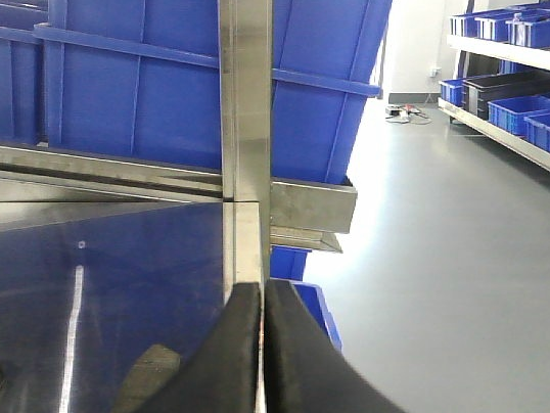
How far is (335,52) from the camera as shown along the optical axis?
2.291ft

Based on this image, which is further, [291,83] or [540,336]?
[540,336]

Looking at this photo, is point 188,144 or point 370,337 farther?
point 370,337

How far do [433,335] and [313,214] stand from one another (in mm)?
1217

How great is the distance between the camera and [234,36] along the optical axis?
1.938 feet

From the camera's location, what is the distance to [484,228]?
2.570 metres

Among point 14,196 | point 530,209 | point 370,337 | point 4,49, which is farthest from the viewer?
point 530,209

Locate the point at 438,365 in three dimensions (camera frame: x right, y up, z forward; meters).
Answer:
(0.509, -0.497, 1.628)

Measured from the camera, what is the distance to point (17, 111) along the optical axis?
0.742 metres

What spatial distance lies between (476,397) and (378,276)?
2.220 ft

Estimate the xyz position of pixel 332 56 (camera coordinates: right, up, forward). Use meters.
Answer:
(0.080, 0.207, 0.700)

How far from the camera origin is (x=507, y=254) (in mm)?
2337

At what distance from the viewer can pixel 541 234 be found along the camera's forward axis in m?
2.525

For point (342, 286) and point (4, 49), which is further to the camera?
point (342, 286)

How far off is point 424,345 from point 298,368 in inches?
69.58

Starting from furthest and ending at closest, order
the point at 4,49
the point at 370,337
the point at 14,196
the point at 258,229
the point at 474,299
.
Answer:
the point at 474,299
the point at 370,337
the point at 4,49
the point at 14,196
the point at 258,229

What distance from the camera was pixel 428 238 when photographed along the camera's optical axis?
96.33 inches

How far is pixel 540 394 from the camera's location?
152.4cm

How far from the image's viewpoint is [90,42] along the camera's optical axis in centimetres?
65.5

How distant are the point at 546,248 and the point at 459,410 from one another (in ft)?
4.071

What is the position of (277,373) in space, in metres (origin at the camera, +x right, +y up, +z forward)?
(0.000, -0.029, 0.088)

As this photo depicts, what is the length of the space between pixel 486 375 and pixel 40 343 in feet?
4.967

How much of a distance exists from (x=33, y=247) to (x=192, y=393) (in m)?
0.522
